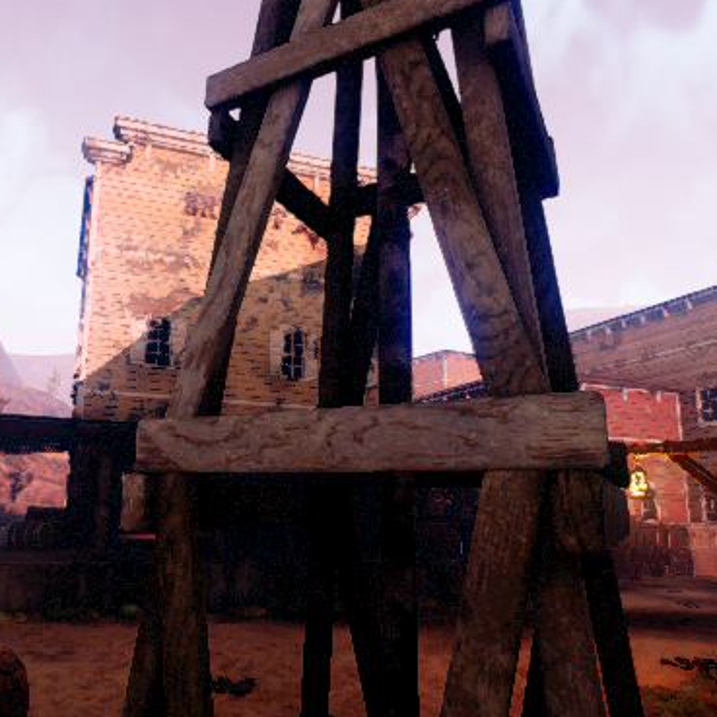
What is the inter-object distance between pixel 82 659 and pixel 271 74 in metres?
8.35

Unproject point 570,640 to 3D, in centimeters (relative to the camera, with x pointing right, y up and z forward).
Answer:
(48, -65, 149)

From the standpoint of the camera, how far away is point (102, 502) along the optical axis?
38.6 feet

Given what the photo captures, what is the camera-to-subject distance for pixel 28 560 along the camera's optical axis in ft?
36.4

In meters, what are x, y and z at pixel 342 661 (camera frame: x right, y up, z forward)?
(-0.24, -4.29, 8.64)

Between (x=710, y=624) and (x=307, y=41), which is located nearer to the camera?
(x=307, y=41)

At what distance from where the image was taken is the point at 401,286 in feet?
8.26

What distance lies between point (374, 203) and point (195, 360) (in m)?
1.58

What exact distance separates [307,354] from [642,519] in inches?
616

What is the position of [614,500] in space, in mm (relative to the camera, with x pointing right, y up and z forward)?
(717, -411, 1897)

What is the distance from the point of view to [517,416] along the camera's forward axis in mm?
1614

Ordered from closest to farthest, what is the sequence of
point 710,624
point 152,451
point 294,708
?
point 152,451
point 294,708
point 710,624

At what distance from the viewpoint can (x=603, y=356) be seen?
32.4 metres

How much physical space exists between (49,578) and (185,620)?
1109 centimetres

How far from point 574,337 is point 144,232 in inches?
947

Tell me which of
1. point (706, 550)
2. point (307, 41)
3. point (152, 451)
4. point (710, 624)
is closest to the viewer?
point (152, 451)

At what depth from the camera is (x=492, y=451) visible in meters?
1.62

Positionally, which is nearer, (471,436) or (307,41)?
(471,436)

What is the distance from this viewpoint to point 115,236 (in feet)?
55.0

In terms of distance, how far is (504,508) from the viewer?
157 cm

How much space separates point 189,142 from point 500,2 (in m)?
17.8

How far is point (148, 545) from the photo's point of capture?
16356mm

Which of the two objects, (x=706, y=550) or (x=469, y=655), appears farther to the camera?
(x=706, y=550)
